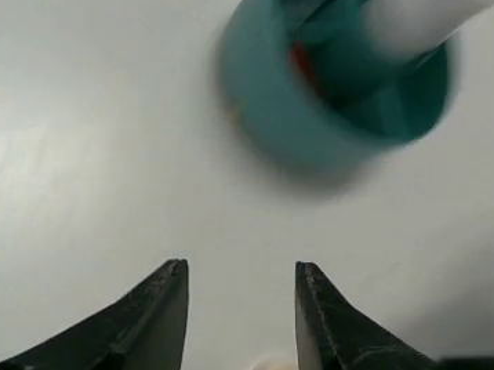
A tray lid slides in from the camera's right side. Which is hidden last: the white bottle at (425, 4) or the teal divided cup? -> the teal divided cup
If I nudge the white bottle at (425, 4) away from the teal divided cup, which way does it travel in the photo, left or right? -> right
If you rotated this photo by 180 degrees, would the white bottle at (425, 4) be the lower of the two, compared with the teal divided cup? -> yes
